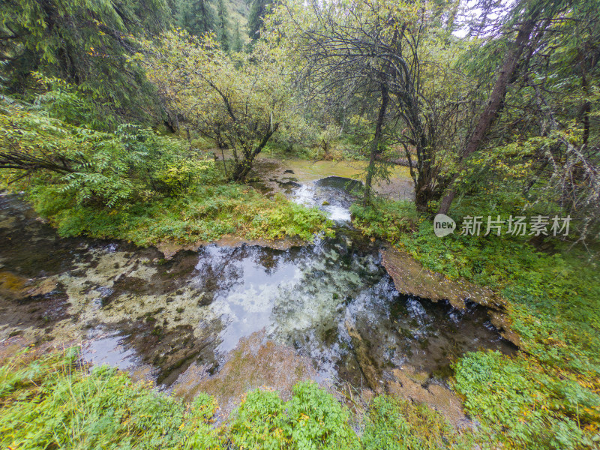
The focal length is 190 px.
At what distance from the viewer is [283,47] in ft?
19.9

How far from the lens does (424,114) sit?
6406mm

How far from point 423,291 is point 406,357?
7.07 ft

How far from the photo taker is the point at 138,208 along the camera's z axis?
747 centimetres

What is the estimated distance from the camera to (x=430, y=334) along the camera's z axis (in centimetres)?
450

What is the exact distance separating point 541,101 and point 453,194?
269cm

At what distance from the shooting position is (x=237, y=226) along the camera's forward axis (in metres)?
7.78

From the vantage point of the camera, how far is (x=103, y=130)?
710 centimetres

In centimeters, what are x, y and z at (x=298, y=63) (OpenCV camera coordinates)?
(-6, -484, 581)

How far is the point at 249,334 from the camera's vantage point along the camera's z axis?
4324mm

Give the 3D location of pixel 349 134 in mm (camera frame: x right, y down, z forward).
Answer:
(2330, -4286, 9203)

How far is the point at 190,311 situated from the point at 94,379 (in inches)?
68.0

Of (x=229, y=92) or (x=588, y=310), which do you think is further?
(x=229, y=92)

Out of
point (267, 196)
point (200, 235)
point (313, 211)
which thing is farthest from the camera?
point (267, 196)

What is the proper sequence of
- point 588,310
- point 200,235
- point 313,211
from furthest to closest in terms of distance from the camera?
point 313,211 → point 200,235 → point 588,310

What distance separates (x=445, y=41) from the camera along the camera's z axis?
7625 millimetres

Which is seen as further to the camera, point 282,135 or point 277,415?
point 282,135

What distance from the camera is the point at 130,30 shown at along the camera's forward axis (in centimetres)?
823

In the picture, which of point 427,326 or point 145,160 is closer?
point 427,326

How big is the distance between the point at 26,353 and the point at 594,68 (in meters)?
12.4

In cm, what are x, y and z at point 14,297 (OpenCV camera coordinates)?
(-632, 160, 430)

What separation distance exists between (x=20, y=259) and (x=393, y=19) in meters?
11.9

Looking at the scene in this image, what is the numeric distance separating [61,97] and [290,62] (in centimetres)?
680
